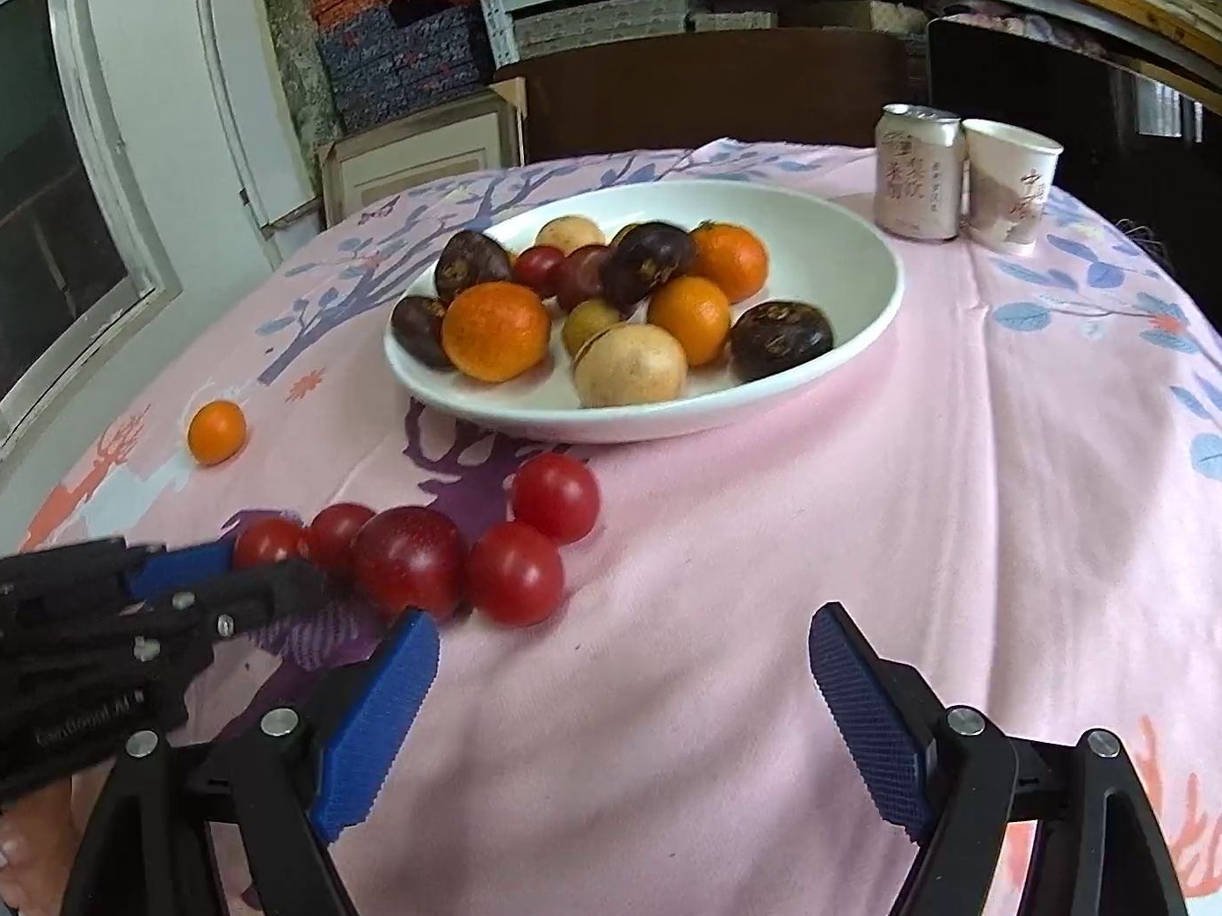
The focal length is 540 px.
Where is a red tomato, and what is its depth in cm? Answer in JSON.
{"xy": [512, 567], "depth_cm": 14.7}
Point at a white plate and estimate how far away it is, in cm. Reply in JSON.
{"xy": [830, 258], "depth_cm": 26.3}
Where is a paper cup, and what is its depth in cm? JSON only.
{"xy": [1010, 163], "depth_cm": 23.5}
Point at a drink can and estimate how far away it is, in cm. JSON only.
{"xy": [918, 139], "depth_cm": 26.1}
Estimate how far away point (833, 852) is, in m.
0.097
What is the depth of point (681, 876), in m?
0.100
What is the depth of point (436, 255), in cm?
39.5
